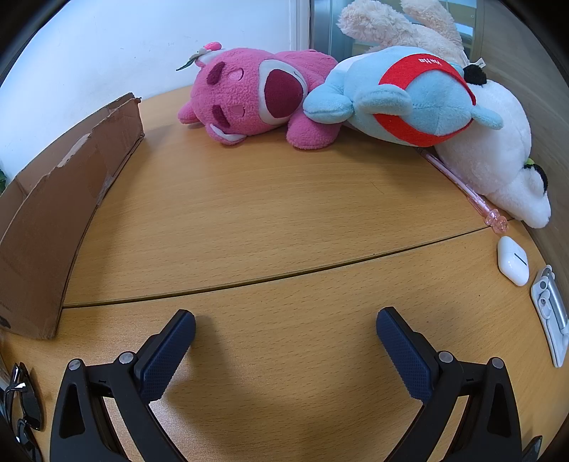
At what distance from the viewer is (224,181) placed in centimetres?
18.6

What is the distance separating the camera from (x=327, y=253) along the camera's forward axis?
0.139 m

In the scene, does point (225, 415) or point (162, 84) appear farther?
point (162, 84)

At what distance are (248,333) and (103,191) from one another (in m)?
0.234

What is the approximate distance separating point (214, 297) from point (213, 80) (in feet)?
0.672

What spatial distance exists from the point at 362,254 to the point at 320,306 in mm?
46

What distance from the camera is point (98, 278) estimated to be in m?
0.128

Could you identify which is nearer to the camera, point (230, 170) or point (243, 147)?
point (230, 170)

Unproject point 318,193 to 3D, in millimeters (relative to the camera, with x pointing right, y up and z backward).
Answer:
(28, 44, -174)

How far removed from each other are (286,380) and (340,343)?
3.4 centimetres

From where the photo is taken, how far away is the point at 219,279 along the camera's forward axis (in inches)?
5.11

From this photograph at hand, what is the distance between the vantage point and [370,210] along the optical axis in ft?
0.530

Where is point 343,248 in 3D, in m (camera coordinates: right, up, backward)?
(0.038, -0.001, -0.141)

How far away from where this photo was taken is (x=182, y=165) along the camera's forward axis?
20.8 centimetres

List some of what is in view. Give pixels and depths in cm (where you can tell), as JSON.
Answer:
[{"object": "pink plush", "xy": [256, 95], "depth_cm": 17.3}, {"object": "pink pen", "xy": [466, 188], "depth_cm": 17.6}, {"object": "cream plush", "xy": [395, 25]}, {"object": "white earbud case", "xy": [512, 261]}, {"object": "white plush", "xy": [498, 160]}]

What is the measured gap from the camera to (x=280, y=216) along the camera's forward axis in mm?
159

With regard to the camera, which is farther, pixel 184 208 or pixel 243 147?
pixel 243 147

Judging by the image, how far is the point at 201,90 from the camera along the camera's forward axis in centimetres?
17.5
